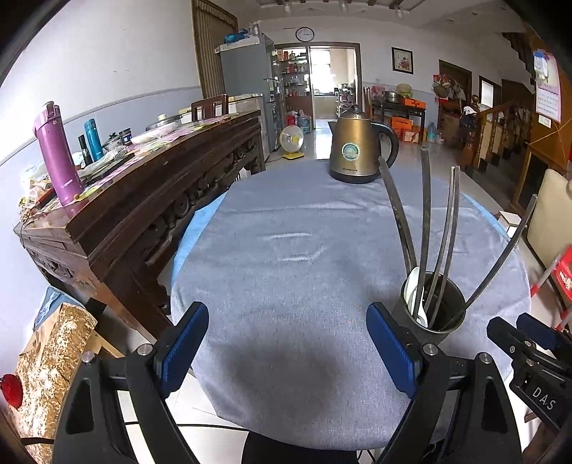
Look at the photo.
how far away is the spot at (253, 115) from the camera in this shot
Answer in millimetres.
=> 856 millimetres.
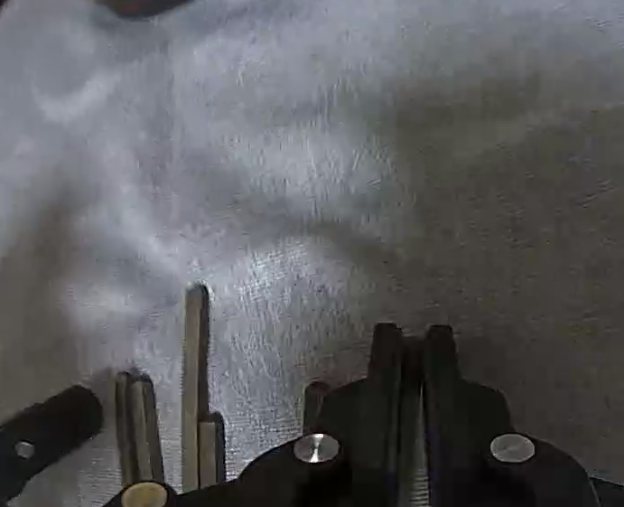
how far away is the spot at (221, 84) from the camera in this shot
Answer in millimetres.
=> 194 millimetres.
